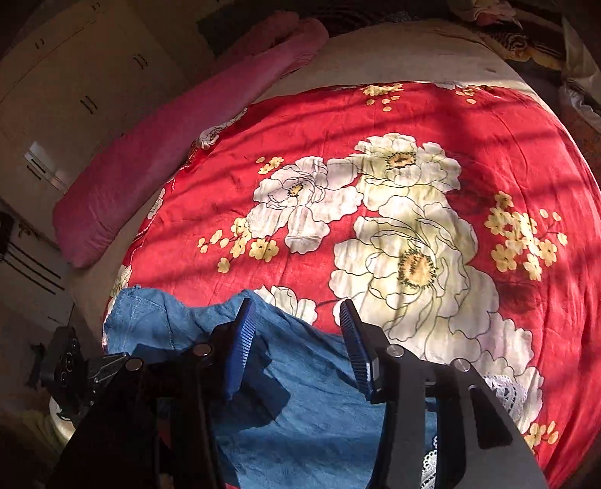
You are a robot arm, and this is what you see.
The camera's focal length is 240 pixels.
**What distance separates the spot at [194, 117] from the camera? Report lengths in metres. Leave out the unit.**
0.571

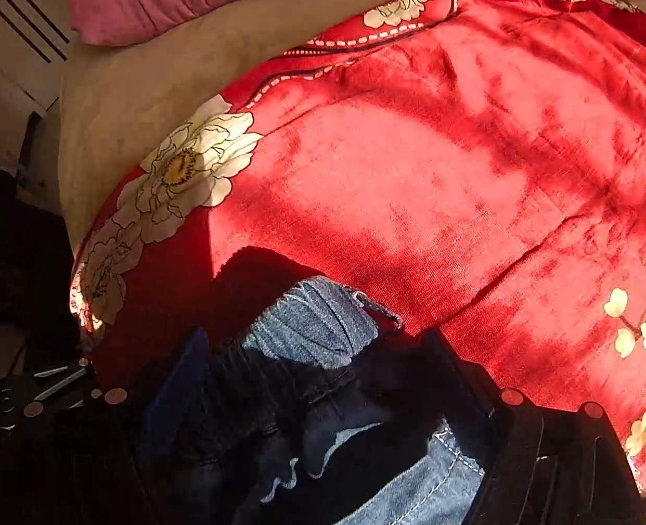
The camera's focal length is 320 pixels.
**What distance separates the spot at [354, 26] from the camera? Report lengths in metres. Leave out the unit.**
0.200

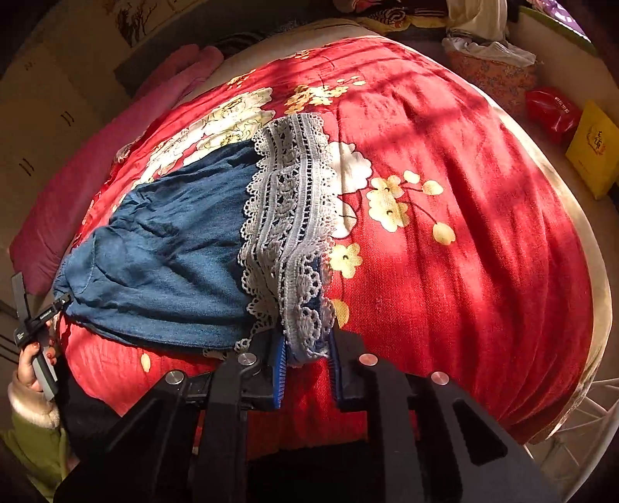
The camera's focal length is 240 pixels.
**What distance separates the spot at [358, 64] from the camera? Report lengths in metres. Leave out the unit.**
0.297

